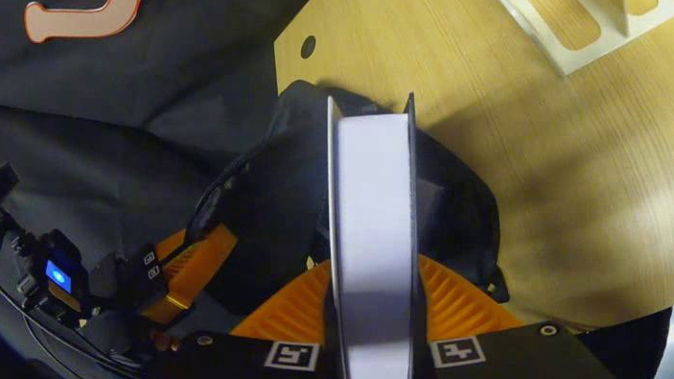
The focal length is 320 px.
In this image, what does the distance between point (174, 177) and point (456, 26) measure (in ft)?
2.645

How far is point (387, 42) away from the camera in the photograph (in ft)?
1.349

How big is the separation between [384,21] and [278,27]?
345mm

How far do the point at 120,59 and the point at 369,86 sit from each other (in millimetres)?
608

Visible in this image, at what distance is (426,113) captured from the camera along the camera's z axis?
0.377m

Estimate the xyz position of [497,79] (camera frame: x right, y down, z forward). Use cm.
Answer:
(18.1, -13.5, 29.1)

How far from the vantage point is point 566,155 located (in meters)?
0.245

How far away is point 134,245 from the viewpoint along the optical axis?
70.1 cm

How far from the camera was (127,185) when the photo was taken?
28.37 inches

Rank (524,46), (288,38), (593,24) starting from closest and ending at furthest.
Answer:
1. (593,24)
2. (524,46)
3. (288,38)

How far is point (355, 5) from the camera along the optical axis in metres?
0.457

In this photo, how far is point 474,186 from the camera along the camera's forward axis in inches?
11.98

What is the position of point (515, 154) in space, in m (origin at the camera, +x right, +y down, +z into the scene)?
(0.192, -0.036, 0.291)

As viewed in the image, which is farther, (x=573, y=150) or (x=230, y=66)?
(x=230, y=66)

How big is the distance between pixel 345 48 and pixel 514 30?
0.309 meters

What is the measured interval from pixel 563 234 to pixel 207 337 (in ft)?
1.064

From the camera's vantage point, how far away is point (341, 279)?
0.405 ft

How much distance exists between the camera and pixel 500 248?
31.6 centimetres

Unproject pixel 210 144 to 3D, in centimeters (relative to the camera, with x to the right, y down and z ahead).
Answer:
(-41.4, -15.1, 93.2)

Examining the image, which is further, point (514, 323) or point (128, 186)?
point (128, 186)

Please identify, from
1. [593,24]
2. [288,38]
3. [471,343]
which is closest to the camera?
[471,343]

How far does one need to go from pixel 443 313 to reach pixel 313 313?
4.6 cm
